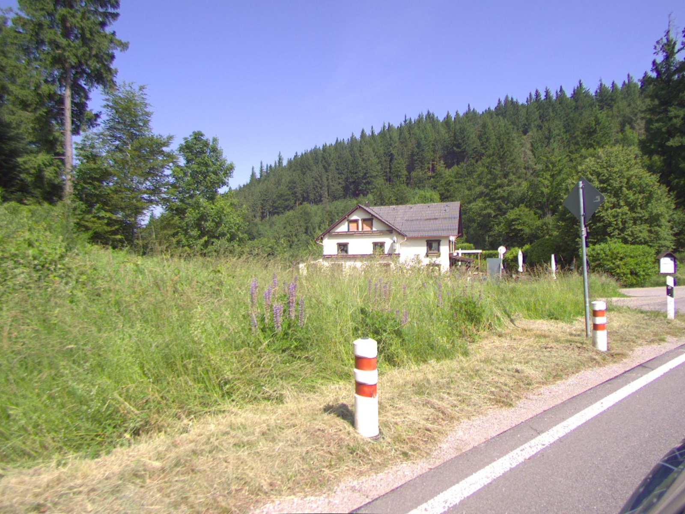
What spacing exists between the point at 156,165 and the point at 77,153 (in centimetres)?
472

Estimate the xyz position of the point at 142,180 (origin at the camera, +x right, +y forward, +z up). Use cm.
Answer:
(-1208, 2524, 446)

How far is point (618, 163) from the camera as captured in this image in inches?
1570

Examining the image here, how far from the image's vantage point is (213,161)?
35.7m

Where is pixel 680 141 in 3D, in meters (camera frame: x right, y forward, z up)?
(36.68, 47.18, 12.10)

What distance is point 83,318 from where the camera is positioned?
4639 millimetres

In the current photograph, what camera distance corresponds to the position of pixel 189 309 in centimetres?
484

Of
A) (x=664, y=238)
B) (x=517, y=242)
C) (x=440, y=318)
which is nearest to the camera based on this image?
(x=440, y=318)

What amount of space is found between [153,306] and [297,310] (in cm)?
191

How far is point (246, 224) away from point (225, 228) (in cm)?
217

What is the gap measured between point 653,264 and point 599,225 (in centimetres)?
613

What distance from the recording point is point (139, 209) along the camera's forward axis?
80.7 ft

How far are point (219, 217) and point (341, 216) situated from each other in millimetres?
19910

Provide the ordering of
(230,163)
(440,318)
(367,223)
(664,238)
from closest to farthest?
1. (440,318)
2. (230,163)
3. (664,238)
4. (367,223)

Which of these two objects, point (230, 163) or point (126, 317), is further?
point (230, 163)

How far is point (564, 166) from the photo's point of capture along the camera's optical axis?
64.7 metres

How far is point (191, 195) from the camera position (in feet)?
109

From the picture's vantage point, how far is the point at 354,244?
5041cm

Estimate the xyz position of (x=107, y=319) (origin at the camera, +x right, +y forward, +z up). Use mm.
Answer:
(-3015, 5368, -773)

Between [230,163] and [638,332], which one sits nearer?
[638,332]

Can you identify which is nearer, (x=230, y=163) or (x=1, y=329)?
(x=1, y=329)

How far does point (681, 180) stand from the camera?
155 ft

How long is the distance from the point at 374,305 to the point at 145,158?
23634mm
